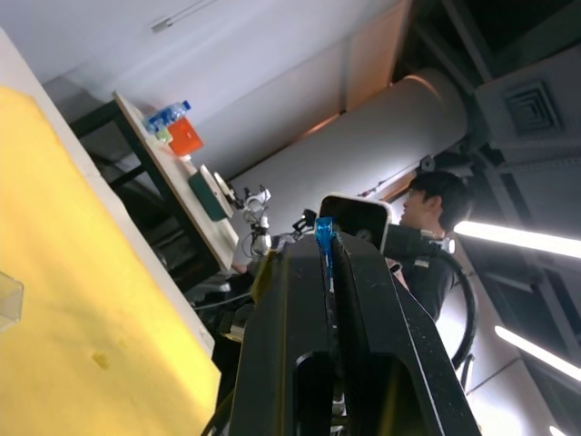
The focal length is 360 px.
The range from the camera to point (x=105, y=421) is 10.4 in.
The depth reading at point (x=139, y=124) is 46.1 in.
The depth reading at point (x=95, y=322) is 13.0 in.
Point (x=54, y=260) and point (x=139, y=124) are 37.5 in apart.
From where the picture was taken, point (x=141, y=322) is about 16.5 in away.
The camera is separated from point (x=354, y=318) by 2.5 in.
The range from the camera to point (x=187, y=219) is 45.9 in.
